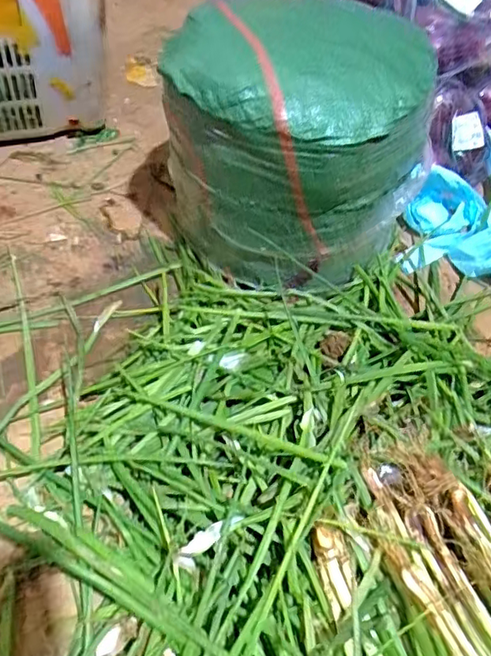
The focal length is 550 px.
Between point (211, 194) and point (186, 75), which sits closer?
point (186, 75)

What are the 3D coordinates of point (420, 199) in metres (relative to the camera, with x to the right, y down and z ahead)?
(0.246, -0.181, 0.765)

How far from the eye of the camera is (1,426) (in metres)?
0.54

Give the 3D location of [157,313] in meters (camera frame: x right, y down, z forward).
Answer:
(-0.101, -0.017, 0.631)

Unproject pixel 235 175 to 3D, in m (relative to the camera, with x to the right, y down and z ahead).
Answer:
(-0.010, -0.157, 0.564)

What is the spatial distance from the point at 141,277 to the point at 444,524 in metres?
0.42

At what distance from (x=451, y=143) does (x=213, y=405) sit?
21.11 inches

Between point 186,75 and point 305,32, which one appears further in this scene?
point 305,32

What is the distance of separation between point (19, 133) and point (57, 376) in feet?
1.37

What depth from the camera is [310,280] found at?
25.29 inches

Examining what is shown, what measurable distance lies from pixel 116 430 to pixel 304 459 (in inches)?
6.94

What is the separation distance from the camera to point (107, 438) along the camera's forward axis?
1.683ft

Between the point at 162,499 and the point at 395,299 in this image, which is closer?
the point at 162,499

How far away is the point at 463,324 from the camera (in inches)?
26.98

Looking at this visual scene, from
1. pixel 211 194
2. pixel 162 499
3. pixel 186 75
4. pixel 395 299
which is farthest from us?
pixel 395 299

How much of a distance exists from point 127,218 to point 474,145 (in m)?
0.52

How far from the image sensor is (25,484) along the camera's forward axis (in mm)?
499

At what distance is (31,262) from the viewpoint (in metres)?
0.68

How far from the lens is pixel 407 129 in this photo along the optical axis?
1.815 feet

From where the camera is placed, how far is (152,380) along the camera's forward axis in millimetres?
546

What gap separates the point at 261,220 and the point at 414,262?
255 millimetres

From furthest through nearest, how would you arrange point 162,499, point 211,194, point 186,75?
point 211,194 → point 186,75 → point 162,499

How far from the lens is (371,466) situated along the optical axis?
0.49m
